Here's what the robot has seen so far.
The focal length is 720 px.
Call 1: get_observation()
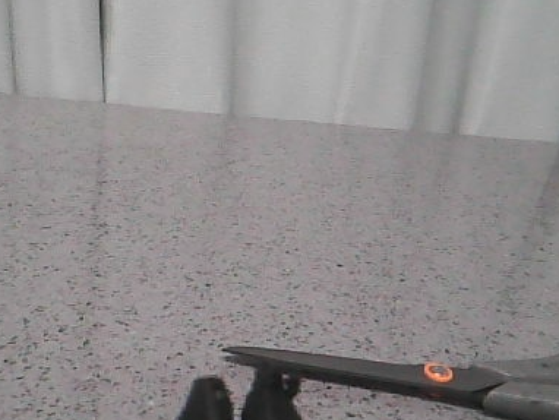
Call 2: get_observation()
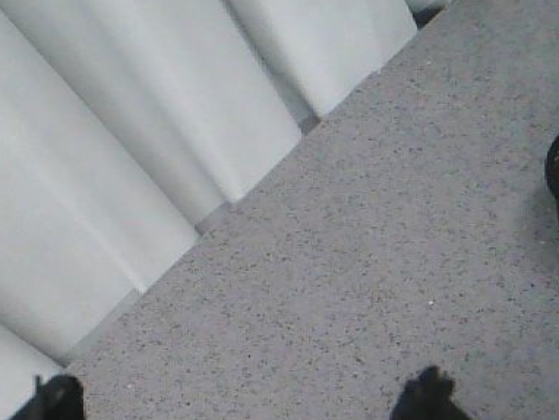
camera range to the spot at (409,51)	27 inches
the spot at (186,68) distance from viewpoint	20 inches
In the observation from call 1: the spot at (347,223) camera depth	17 inches
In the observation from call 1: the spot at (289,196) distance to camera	18 inches
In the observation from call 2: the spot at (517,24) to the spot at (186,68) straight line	12 inches
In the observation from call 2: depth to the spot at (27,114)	17 inches
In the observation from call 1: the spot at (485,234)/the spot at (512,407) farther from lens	The spot at (485,234)
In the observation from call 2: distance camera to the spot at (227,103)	22 inches
